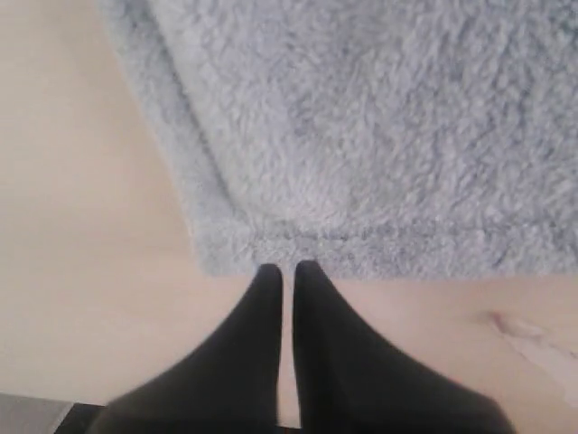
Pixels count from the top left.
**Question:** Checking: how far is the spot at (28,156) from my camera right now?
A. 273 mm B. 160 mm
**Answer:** B. 160 mm

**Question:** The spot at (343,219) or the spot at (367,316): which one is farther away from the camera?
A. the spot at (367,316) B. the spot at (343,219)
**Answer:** A. the spot at (367,316)

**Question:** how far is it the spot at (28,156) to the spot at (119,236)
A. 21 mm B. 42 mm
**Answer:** B. 42 mm

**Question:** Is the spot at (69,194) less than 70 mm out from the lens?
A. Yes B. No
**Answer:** B. No

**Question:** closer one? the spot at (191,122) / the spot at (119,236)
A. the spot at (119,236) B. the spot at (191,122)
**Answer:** B. the spot at (191,122)

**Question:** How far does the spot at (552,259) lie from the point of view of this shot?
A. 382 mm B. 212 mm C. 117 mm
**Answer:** C. 117 mm

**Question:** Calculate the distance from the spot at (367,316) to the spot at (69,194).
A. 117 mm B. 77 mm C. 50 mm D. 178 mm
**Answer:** A. 117 mm

